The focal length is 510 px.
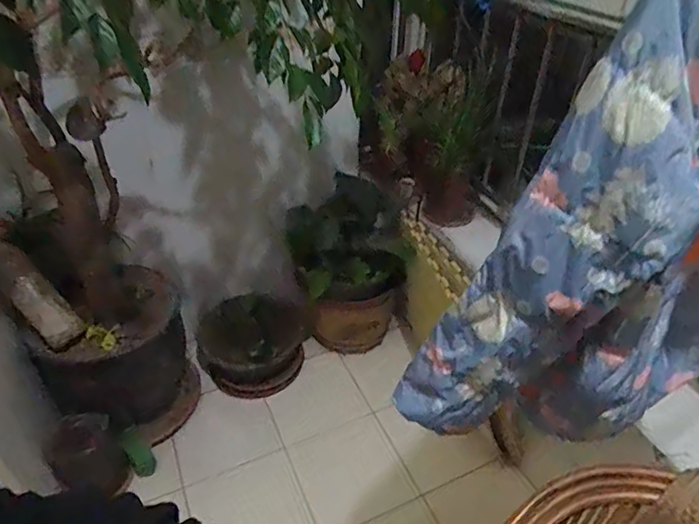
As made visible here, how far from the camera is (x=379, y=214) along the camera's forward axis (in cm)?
149.0

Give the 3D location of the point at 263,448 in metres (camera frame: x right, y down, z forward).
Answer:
(-0.252, 0.549, 1.509)

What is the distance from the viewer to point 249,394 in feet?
5.219

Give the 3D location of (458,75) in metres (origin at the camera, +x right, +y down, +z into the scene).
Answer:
(0.285, -0.487, 1.340)

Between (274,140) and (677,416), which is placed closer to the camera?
(677,416)

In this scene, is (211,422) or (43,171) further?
(211,422)

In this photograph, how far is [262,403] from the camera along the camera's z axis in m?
1.577

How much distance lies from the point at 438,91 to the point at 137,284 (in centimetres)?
94.8

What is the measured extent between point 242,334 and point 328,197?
51.6cm

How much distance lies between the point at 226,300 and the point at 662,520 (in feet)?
4.325

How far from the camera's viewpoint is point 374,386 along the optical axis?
1.627 meters

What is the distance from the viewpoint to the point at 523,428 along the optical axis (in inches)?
53.44

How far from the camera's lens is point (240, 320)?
5.428ft

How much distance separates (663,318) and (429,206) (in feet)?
3.402

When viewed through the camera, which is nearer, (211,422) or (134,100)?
(134,100)

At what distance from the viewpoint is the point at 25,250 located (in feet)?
3.973

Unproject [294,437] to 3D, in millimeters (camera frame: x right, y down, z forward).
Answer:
(-164, 524, 1533)

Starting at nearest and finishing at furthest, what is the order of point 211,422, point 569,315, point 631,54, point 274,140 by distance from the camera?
point 631,54 → point 569,315 → point 274,140 → point 211,422

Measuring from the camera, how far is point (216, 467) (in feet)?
4.843

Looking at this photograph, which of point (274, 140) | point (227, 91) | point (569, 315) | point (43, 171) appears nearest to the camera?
point (569, 315)

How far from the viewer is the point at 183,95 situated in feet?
3.738

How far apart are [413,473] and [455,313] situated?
1.128 m

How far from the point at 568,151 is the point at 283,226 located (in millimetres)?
1288
